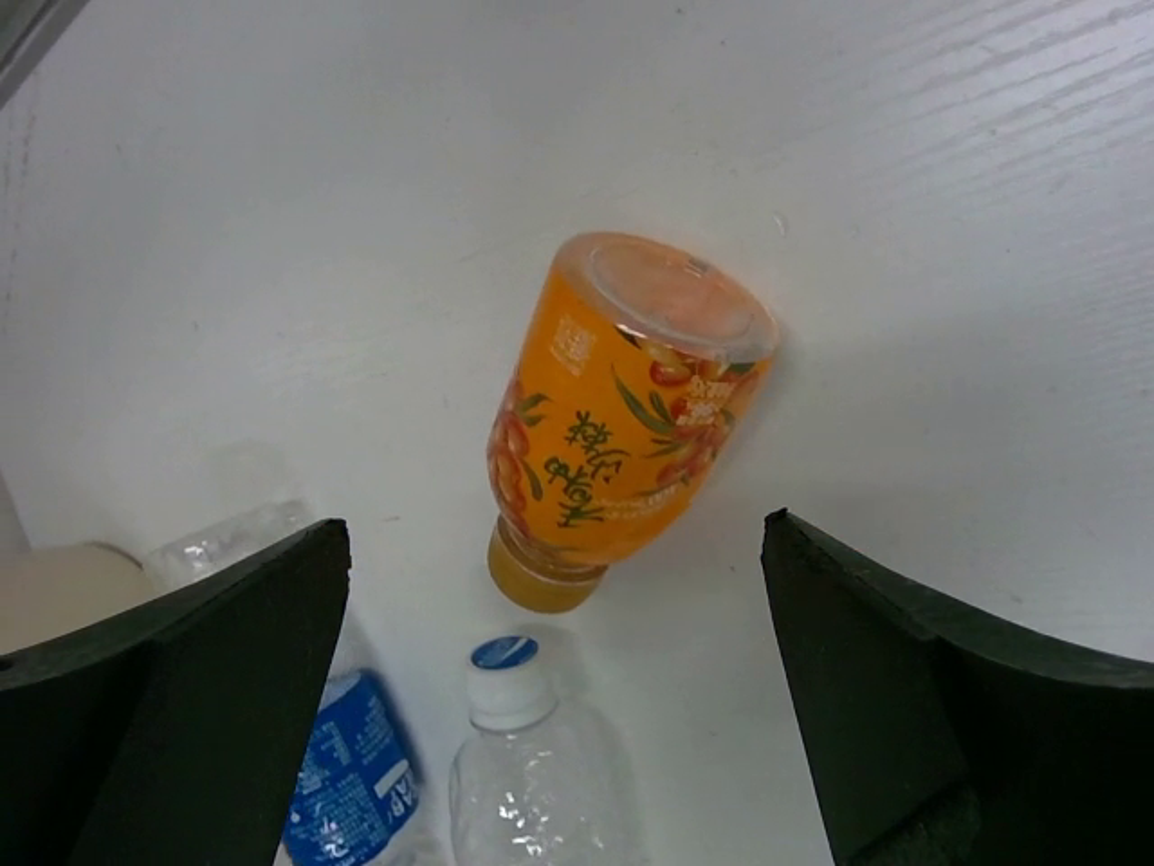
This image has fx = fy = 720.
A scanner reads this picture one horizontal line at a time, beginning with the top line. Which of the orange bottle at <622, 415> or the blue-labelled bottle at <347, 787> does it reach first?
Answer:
the orange bottle
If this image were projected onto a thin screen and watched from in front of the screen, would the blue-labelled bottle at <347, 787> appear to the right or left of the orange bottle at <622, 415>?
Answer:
left
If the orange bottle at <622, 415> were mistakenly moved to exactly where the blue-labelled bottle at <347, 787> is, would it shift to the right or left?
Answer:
left
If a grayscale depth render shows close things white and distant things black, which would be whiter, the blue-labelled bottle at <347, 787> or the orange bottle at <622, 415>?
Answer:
the orange bottle
